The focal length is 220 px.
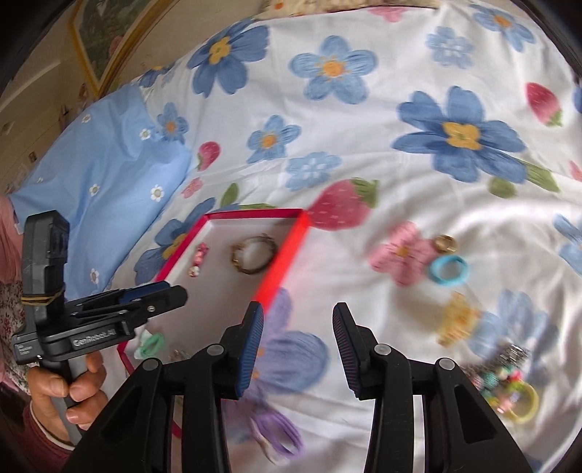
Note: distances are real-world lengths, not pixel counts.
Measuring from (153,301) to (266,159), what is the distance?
424 millimetres

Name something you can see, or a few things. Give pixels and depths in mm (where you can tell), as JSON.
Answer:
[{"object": "blue ring", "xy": [448, 270]}, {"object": "yellow clip", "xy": [457, 322], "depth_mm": 153}, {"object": "gold ring", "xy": [445, 243]}, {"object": "green hair tie", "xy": [151, 344]}, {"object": "box", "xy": [284, 251], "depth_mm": 236}, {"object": "purple hair tie", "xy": [276, 429]}]

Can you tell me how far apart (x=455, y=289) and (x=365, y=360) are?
164 mm

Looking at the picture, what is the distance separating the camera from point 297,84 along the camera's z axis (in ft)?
1.300

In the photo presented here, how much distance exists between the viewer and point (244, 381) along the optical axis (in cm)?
7.2

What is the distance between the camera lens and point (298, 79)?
388 millimetres

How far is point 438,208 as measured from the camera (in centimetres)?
23.7

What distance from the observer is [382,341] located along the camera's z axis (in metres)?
0.173

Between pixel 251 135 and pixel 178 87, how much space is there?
321 mm

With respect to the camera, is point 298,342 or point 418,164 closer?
point 298,342

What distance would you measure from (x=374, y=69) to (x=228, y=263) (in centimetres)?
46.6

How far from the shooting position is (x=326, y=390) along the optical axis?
0.156 m

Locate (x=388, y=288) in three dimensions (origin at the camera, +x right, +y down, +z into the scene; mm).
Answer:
(94, 39, 211)

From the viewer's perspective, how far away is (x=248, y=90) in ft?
1.442

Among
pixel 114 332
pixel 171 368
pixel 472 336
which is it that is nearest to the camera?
pixel 171 368

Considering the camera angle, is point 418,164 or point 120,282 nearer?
point 418,164

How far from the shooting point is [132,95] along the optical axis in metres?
0.556

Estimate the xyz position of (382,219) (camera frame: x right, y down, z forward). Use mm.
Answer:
(113, -39, 272)
